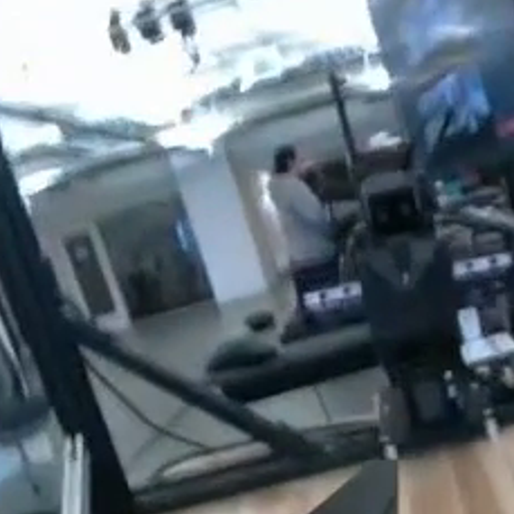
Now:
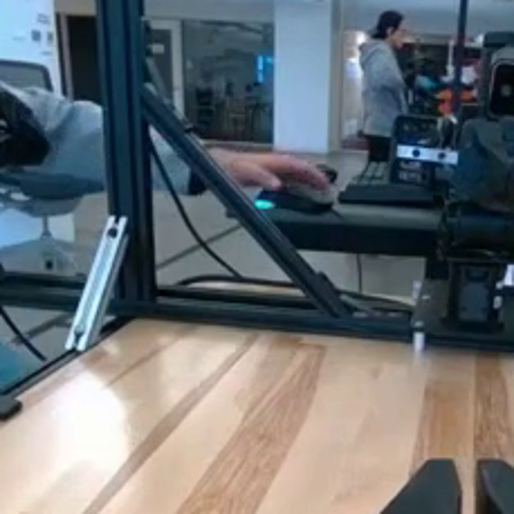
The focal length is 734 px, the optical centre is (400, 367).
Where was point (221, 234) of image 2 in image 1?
[176, 416]
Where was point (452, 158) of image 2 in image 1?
[356, 289]
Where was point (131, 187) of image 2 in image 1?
[77, 410]
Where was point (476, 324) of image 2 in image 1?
[439, 419]
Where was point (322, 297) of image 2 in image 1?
[286, 446]
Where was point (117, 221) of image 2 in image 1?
[74, 440]
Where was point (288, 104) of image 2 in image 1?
[217, 258]
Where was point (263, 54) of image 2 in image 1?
[180, 223]
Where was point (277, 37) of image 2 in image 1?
[186, 203]
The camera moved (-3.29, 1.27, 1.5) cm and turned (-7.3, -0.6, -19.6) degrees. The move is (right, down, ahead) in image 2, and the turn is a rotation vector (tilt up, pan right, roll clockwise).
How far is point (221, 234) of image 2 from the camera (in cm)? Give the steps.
In image 1: (176, 416)
Lens distortion: small
Without the rotation = (176, 416) rotated by (7.3, 0.6, 19.6) degrees = (195, 247)
Parallax in x = 195 - 221 = -26 px
Pixels from centre = 195 - 400 = -205 px
Depth = (focal length * move right - pixels from centre * move ahead) / parallax = (734 * (-3.29) - (-205) * 1.5) / (-26) = (-2414.86 - (-307.5)) / (-26) = -2107.36 / (-26) = 81.1 cm
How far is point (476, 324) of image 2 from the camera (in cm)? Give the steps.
In image 1: (439, 419)
Lens distortion: small
Without the rotation = (439, 419) rotated by (7.3, 0.6, 19.6) degrees = (443, 339)
Parallax in x = 443 - 476 = -33 px
Pixels from centre = 443 - 400 = 43 px
Depth = (focal length * move right - pixels from centre * move ahead) / parallax = (734 * (-3.29) - 43 * 1.5) / (-33) = (-2414.86 - 64.5) / (-33) = -2479.36 / (-33) = 75.1 cm
